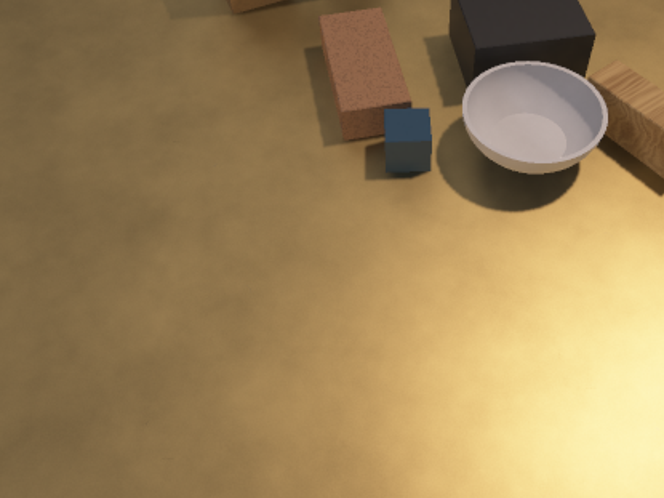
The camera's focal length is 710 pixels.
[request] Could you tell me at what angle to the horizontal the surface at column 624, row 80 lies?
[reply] 0 deg
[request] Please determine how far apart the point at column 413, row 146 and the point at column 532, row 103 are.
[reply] 3.9 in
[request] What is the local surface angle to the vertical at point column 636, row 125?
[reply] 0 deg
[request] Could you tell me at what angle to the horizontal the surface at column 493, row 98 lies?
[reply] 53 deg
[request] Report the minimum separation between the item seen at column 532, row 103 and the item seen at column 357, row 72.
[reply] 1.4 in
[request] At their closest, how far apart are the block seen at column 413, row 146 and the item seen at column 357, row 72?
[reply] 0.2 in
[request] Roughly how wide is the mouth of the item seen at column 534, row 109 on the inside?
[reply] 3.4 in
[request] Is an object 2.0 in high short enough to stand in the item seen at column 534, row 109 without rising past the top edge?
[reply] no
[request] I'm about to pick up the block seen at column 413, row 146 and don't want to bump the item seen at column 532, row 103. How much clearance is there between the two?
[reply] 0.8 in
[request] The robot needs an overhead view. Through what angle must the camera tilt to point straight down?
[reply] 35 deg
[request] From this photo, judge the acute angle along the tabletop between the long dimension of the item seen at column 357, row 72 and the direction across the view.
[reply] 81 deg
